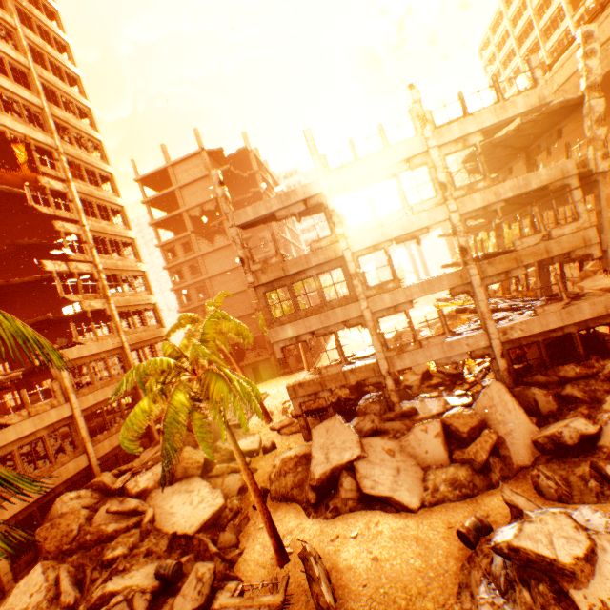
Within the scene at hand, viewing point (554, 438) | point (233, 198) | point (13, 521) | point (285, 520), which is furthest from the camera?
point (233, 198)

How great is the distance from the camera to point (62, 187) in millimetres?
21594

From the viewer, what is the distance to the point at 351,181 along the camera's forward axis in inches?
569

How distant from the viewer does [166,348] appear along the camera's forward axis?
12203 millimetres

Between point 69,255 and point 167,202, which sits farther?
point 167,202

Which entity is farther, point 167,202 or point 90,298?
point 167,202

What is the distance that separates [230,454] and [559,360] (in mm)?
17718

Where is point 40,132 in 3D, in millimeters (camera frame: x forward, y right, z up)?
(21266, -18441, 12062)

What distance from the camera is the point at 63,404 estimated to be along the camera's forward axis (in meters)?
17.1

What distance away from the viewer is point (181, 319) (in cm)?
2308

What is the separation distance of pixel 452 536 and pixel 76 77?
40.1 meters

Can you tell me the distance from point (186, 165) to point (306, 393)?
1457 inches

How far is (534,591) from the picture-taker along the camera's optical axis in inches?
246

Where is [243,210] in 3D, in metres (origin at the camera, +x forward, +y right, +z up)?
(15.34, -3.09, 4.77)

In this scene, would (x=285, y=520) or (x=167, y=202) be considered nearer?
(x=285, y=520)

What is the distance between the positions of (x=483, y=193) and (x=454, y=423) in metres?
9.89

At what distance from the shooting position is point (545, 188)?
1317 centimetres

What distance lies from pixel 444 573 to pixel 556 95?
105 ft

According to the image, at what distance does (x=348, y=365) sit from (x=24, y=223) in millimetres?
28658

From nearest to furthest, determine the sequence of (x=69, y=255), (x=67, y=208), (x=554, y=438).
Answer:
1. (x=554, y=438)
2. (x=69, y=255)
3. (x=67, y=208)

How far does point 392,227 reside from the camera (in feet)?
46.4

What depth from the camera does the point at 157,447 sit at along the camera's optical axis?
1986 cm

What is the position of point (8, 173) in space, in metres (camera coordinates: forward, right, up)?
(23.30, -22.68, 10.01)
